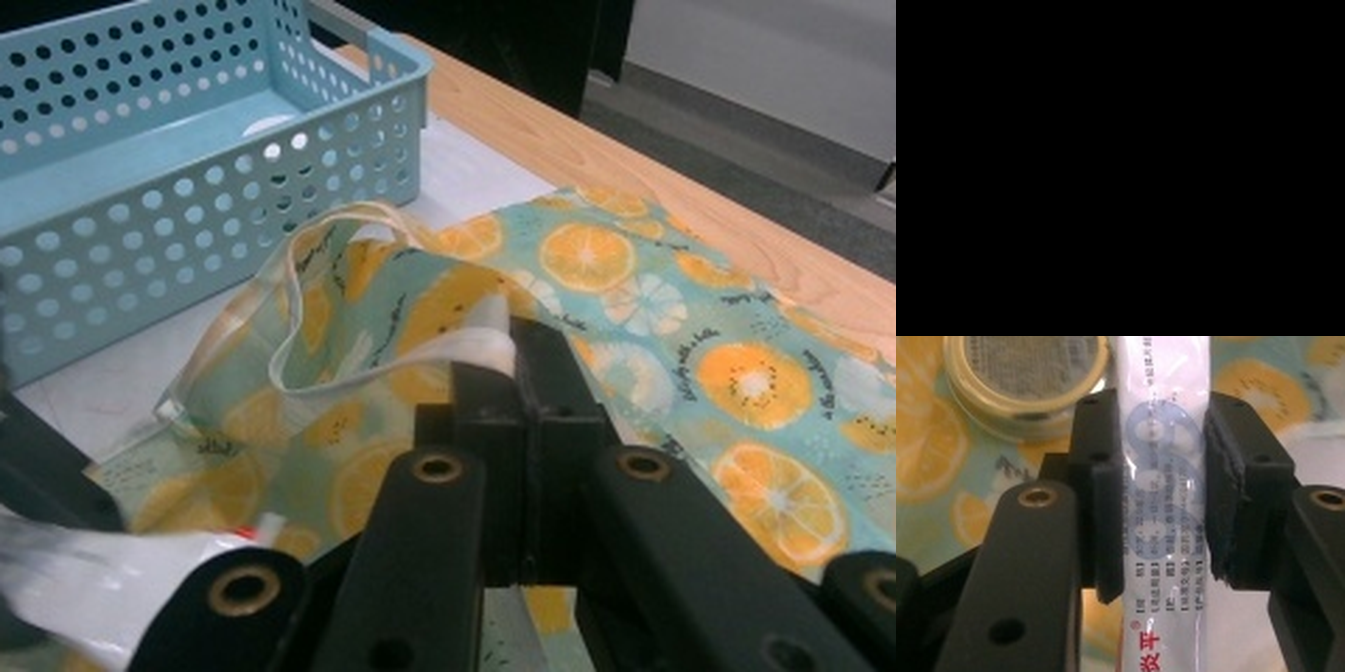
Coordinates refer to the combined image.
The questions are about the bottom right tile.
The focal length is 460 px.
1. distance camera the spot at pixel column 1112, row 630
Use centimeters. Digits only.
17.9
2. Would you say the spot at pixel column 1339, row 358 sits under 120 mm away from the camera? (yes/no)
No
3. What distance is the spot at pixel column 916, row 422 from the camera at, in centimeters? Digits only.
19.0
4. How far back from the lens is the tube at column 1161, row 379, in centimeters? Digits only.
8.3
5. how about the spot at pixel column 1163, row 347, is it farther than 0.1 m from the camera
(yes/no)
No
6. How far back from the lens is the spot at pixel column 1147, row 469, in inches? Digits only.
3.3
